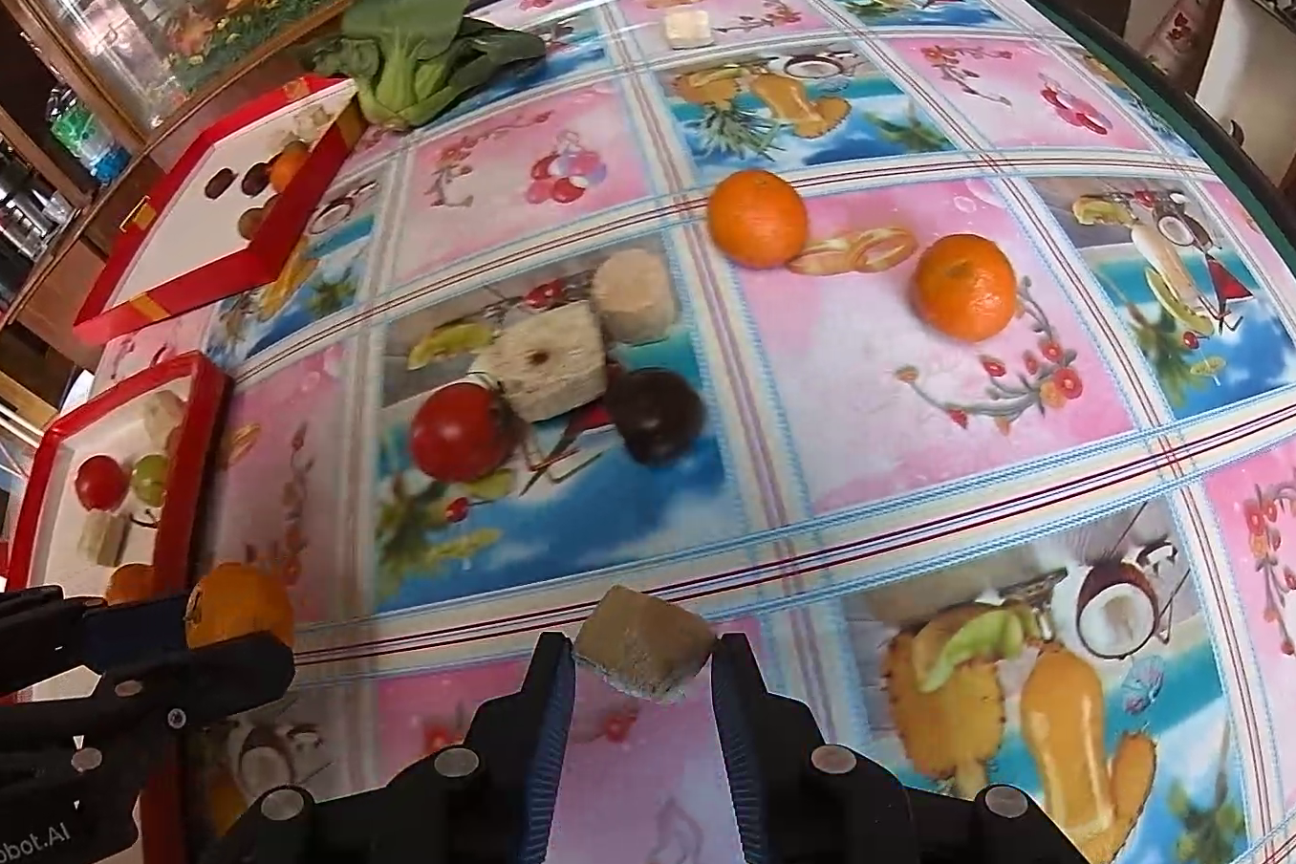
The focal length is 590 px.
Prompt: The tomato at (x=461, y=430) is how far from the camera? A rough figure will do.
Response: 0.17 m

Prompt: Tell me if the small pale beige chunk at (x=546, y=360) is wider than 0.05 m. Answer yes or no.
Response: No

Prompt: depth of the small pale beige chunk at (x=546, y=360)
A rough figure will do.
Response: 0.16 m

